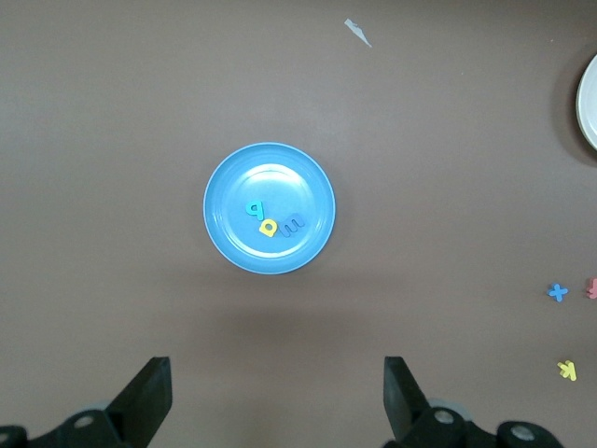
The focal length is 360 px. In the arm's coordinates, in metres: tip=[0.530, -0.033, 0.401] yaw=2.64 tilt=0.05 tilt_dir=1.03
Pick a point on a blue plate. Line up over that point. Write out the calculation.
Blue plate: at (268, 201)
Spot straight below the gripper: (295, 232)
Error right in the picture ~ -0.041 m
Error up in the picture ~ 0.049 m
Picture right, in the arm's axes = (cos(yaw), sin(yaw)) = (cos(2.64), sin(2.64)) = (-0.877, 0.481)
Picture up, in the arm's axes = (-sin(yaw), cos(yaw)) = (-0.481, -0.877)
Move = error right * picture right + error up * picture up = -0.041 * (-0.877, 0.481) + 0.049 * (-0.481, -0.877) = (0.012, -0.063) m
Target = tip + move = (0.530, -0.033) + (0.012, -0.063) = (0.542, -0.096) m
Distance to move = sqrt(0.012**2 + (-0.063)**2) = 0.064 m
Lined up already (within 0.02 m)? 0.064 >= 0.02, so no
